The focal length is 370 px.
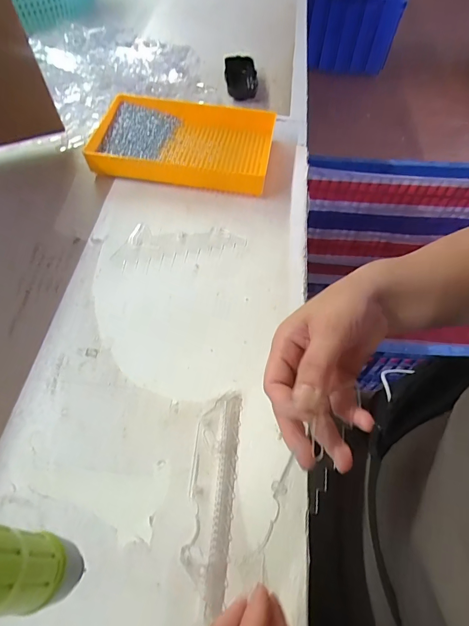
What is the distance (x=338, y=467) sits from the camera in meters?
0.249

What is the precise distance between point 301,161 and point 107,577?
0.530 meters

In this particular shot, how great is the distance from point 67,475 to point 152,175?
0.366 meters

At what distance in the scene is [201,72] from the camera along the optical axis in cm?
66.4

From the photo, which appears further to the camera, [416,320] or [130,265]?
[130,265]

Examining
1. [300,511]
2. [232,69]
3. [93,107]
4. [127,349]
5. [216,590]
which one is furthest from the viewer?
[232,69]

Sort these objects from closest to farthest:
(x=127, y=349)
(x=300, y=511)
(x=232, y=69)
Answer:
(x=300, y=511)
(x=127, y=349)
(x=232, y=69)

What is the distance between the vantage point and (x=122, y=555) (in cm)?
28.2

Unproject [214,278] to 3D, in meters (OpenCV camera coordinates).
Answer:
(-0.022, -0.039, 0.421)

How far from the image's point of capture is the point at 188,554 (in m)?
0.284

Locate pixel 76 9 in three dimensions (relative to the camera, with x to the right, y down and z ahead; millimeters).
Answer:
(-300, -575, 696)

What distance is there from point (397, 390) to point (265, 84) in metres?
0.546

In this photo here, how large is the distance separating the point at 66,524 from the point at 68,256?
28.2 centimetres

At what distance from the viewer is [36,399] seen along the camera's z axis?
1.128 ft

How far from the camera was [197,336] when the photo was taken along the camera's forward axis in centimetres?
38.5

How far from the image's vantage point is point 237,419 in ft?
1.118

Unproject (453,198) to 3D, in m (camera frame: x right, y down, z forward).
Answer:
(0.662, -0.345, 1.110)

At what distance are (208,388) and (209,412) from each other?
2.3 cm

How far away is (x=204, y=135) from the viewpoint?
1.756 feet

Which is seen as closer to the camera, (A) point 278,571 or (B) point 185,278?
(A) point 278,571

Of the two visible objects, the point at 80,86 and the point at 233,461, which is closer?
the point at 233,461

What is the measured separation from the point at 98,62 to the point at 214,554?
700 mm

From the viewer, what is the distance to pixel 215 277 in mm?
422
